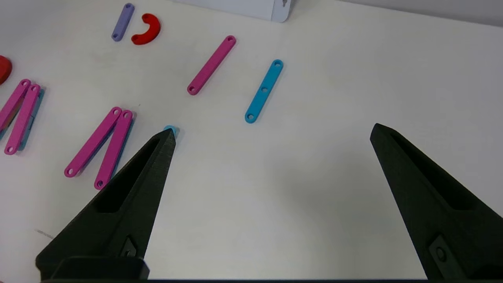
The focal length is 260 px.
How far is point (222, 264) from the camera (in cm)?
32.7
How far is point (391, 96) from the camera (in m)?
0.380
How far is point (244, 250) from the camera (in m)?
0.330
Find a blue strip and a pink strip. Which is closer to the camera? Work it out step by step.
Blue strip: pixel (259, 100), depth: about 39.3 cm
Pink strip: pixel (224, 48), depth: about 43.3 cm
Comparison: 39.3 < 43.3
Closer to the camera: blue strip
